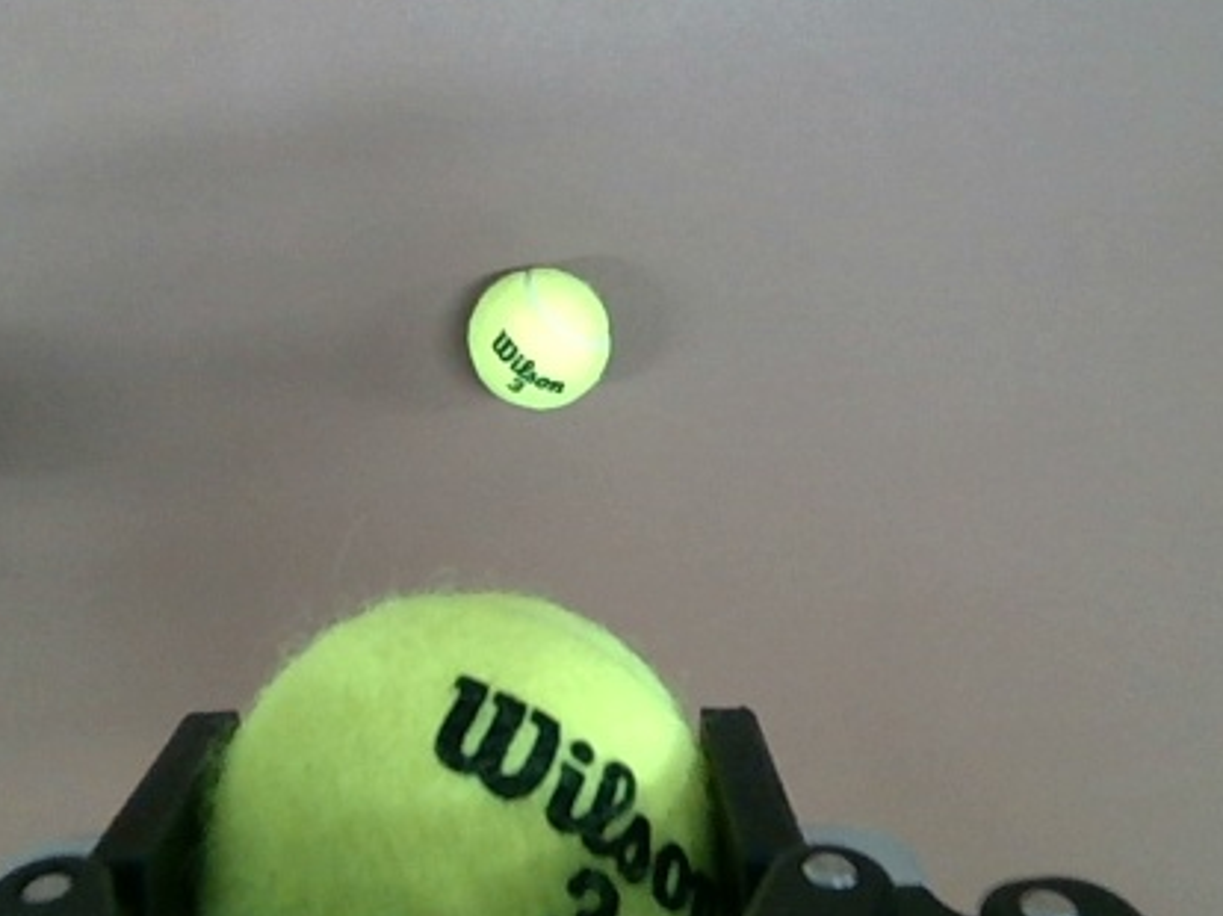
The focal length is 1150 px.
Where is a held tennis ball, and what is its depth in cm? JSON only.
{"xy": [462, 819], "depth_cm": 11.6}
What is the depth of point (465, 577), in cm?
62.0
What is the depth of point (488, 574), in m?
0.620
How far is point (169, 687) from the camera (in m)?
0.631
